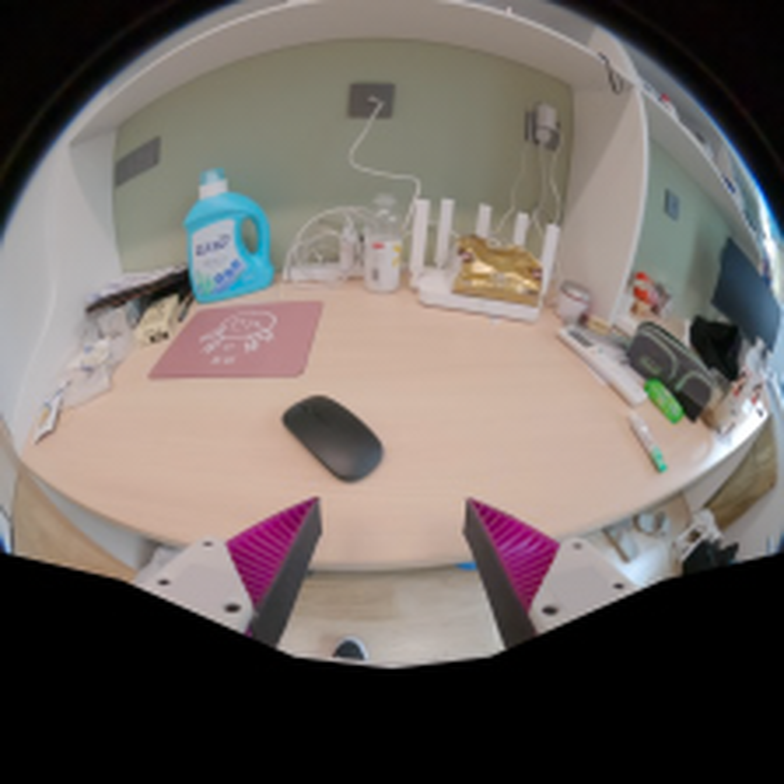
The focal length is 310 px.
Q1. Moving the blue bottle located at (x=222, y=264) and the mouse only sideways so that one eclipses the other as seen from the camera, which gets eclipsed, the blue bottle located at (x=222, y=264) or the mouse?
[A] the mouse
[B] the blue bottle
A1. B

Q2. Ranked by vertical place in the image, with rank 1 nearest the top edge, which of the mouse or the blue bottle located at (x=222, y=264) has the higher-numbered rank?
[A] the mouse
[B] the blue bottle
A2. A

Q3. Scanning the photo bottom row first and moving up, which gets encountered later, the mouse or the blue bottle located at (x=222, y=264)?
[A] the blue bottle
[B] the mouse
A3. A

